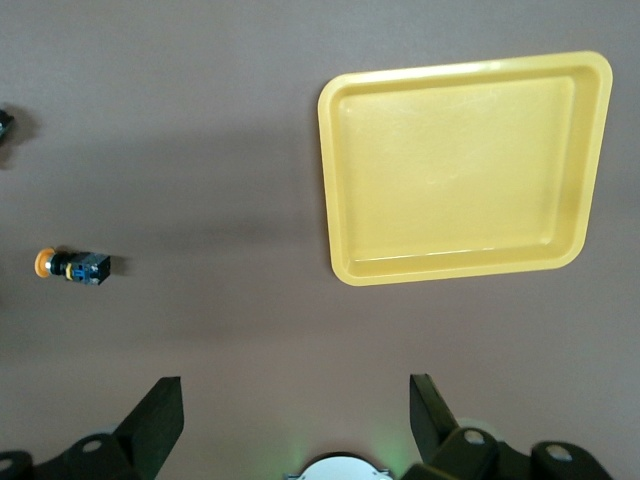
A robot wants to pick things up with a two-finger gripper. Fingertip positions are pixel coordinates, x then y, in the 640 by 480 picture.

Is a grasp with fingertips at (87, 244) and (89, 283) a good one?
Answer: Yes

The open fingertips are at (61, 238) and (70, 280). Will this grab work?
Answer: Yes

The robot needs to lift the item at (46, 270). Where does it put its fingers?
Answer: [[66, 236], [73, 284]]

